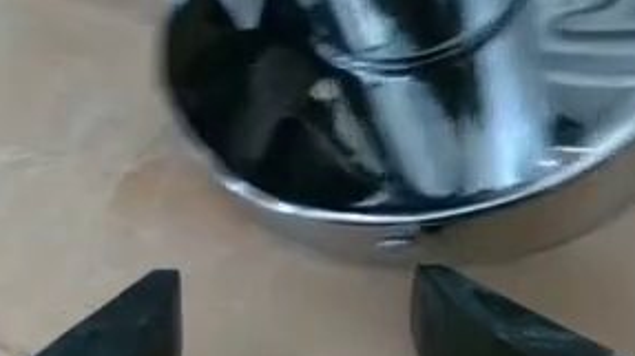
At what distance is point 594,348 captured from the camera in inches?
3.11

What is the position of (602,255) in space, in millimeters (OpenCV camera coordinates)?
(43, 12, 115)

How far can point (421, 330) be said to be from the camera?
4.41 inches

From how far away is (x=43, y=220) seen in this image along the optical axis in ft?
0.50

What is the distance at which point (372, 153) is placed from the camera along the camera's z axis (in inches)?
4.84

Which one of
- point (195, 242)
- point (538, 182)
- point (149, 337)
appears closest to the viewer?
point (149, 337)

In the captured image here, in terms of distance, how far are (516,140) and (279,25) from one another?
53 millimetres

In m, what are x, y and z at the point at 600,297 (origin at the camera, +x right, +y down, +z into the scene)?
(0.042, 0.018, 0.112)

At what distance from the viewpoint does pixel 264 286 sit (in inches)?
5.12

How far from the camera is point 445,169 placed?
4.61 inches

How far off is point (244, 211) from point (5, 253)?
0.06 metres

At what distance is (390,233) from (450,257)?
0.01 m

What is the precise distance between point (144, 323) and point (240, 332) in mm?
47

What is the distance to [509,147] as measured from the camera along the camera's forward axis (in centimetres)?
11.6

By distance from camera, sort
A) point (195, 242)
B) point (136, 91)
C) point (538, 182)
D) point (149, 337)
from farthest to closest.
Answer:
point (136, 91)
point (195, 242)
point (538, 182)
point (149, 337)

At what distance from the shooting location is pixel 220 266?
0.13 m

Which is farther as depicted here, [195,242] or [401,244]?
[195,242]

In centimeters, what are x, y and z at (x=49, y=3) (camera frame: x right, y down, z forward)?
(-7.2, -4.7, 18.9)

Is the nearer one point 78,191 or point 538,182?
point 538,182

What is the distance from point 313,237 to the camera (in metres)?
0.13

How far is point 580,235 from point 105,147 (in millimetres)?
99

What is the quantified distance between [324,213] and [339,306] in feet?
0.06

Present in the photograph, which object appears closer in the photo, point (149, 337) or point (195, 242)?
point (149, 337)
